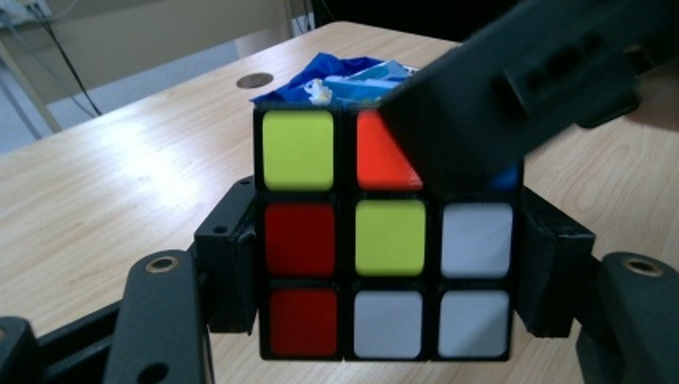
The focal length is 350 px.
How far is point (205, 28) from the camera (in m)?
1.516
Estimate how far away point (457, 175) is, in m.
0.067
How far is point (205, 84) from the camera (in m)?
0.462
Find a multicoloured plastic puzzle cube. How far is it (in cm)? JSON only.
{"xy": [385, 271], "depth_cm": 7.8}
